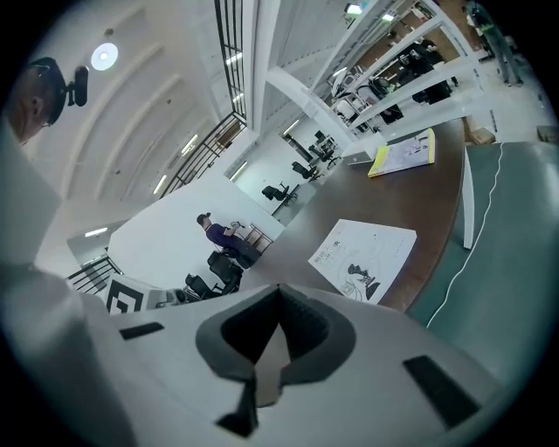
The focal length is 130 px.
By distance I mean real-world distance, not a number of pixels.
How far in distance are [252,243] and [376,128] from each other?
331.5cm

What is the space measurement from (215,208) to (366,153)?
2720 mm

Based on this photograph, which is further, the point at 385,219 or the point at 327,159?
the point at 327,159

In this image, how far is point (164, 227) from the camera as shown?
91.89 inches

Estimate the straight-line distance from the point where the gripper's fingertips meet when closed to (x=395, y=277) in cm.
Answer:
24.5

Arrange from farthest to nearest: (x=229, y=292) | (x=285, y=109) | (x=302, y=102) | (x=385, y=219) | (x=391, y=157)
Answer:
(x=285, y=109)
(x=229, y=292)
(x=302, y=102)
(x=391, y=157)
(x=385, y=219)

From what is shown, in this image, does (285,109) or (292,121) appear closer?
(285,109)

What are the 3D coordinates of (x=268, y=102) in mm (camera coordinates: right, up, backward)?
(-255, 2882, -2556)

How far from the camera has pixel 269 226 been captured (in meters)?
2.840

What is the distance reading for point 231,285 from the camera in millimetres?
2397

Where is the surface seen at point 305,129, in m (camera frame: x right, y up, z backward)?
(1.155, 4.055, -5.093)

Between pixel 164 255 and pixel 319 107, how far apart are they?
162.94 inches

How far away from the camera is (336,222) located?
477mm

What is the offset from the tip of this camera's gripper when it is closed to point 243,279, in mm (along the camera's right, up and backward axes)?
(-247, -363, -767)

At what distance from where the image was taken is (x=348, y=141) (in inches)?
74.51

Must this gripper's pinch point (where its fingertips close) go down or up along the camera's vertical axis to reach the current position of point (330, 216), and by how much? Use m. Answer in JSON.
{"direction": "up", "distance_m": 0.071}

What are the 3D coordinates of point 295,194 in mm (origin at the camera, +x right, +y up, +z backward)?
(653, 1069, -5123)

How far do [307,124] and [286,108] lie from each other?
147.2 centimetres

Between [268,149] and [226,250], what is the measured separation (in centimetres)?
434.4

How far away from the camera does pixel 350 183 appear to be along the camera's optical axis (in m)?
0.576

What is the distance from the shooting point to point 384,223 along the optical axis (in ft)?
0.946

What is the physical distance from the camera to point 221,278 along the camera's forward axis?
8.331ft

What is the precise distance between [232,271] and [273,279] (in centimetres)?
238.9

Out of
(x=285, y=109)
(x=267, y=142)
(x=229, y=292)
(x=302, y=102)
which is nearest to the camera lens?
(x=302, y=102)

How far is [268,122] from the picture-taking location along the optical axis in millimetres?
4113

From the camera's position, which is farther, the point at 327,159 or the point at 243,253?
the point at 327,159

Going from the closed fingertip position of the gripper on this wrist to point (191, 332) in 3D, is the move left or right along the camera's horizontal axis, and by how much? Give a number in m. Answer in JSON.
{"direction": "left", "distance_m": 0.031}
